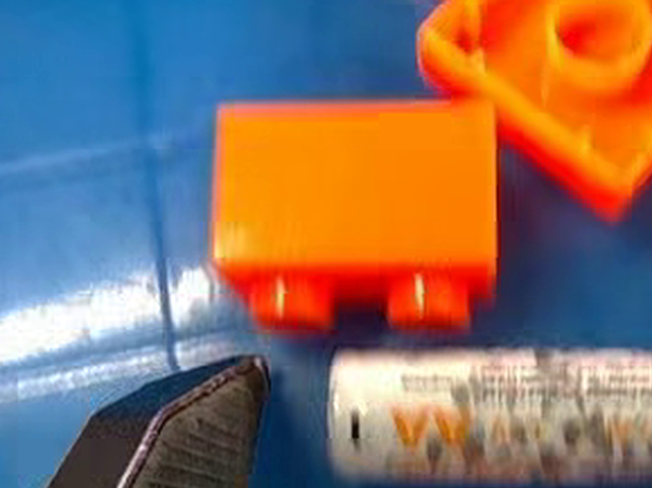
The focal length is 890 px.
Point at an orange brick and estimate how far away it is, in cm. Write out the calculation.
Location: (355, 206)
Opposite edges: (213, 213), (497, 213)
Span in pixels = 497 - 213 = 284 px
Real span ≈ 3.0 cm
Distance from the camera = focal length × real span / span in pixels = 890 × 3.0 / 284 = 9.4 cm
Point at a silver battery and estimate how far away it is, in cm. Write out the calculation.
Location: (556, 421)
Opposite edges: (554, 351), (554, 486)
Span in pixels = 486 - 351 = 135 px
Real span ≈ 1.5 cm
Distance from the camera = focal length × real span / span in pixels = 890 × 1.5 / 135 = 9.9 cm
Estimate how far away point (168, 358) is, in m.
0.108
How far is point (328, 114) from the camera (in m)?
0.096
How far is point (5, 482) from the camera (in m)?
0.103
